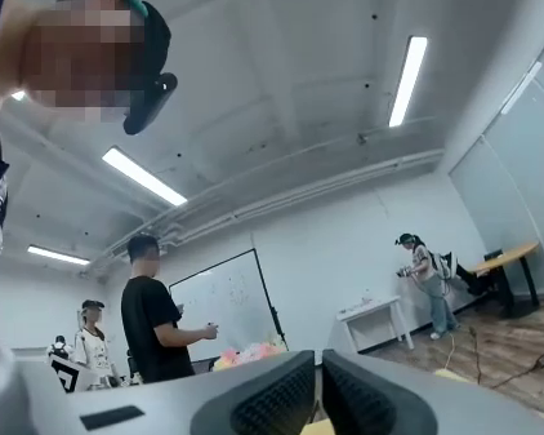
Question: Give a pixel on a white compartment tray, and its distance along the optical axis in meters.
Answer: not in this picture

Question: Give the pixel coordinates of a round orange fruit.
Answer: not visible

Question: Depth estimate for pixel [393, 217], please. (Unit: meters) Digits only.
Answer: 3.09

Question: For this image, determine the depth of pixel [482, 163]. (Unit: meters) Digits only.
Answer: 1.93

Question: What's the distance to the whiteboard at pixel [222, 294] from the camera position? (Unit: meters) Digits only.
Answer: 1.85

